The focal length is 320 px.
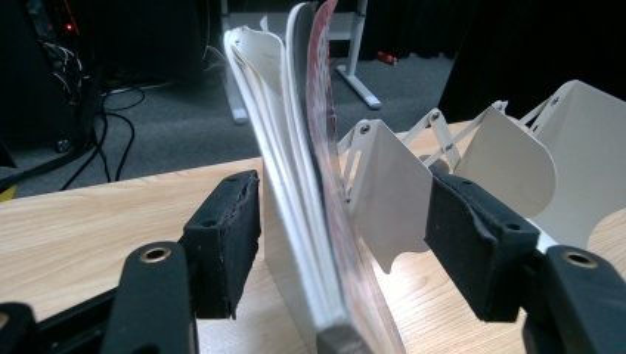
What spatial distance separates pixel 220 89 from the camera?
1.78 metres

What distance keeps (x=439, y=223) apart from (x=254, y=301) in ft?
0.82

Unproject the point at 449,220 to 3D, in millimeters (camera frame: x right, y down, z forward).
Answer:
(38, 12, 88)

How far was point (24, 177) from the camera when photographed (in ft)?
3.83

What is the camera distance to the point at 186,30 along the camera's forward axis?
4.509ft

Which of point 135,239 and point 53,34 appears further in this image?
point 53,34

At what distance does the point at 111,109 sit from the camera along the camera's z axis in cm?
153.9

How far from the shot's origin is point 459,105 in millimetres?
1459

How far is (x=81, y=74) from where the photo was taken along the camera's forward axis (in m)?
1.44

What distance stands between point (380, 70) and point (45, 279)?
2169mm

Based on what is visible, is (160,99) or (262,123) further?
(160,99)

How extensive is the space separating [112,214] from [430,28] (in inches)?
95.55

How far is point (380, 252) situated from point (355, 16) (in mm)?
1682

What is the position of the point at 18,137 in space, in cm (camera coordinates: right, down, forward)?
(-109.9, -14.6, 118.9)

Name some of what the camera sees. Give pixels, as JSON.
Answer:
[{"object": "magazine", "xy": [325, 148]}]

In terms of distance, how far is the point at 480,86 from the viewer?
1.35 metres

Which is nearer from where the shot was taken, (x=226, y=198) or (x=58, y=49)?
(x=226, y=198)

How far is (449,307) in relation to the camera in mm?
319
